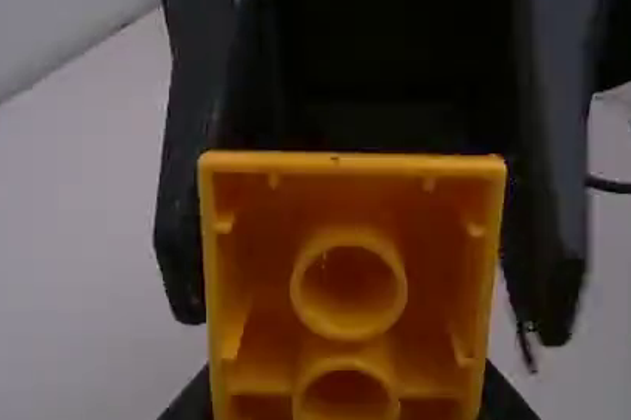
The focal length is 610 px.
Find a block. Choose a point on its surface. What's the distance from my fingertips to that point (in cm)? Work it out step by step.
Where the fingertips would meet: at (346, 385), depth ≈ 9.5 cm
Block: at (349, 206), depth ≈ 6.6 cm
Ahead = object depth - fingertip depth = 6.6 - 9.5 = -2.9 cm
Right of the fingertips ≈ 0.0 cm
Down from the fingertips ≈ -3.0 cm
Total distance = sqrt(ahead^2 + right^2 + down^2) = sqrt((-2.9)^2 + 0.0^2 + (-3.0)^2) = 4.2 cm
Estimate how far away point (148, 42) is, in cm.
71.8
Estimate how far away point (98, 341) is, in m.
0.369
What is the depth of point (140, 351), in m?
0.371
